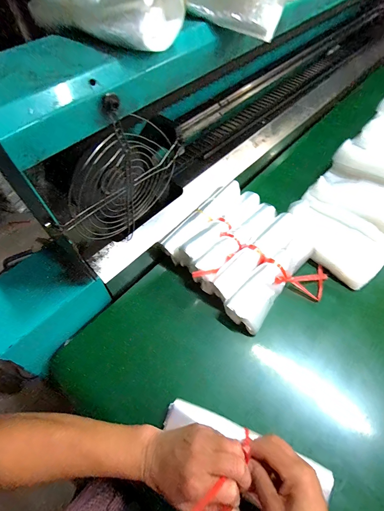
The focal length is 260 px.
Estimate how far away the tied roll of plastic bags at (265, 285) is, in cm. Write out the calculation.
Edge pixels: (298, 232), (235, 323)
Real span ≈ 19.4 cm
Span in the image = √((298 - 235)² + (323 - 232)²) = 111 px
Depth = focal length × real span / span in the image = 260 × 19.4 / 111 = 45.4 cm
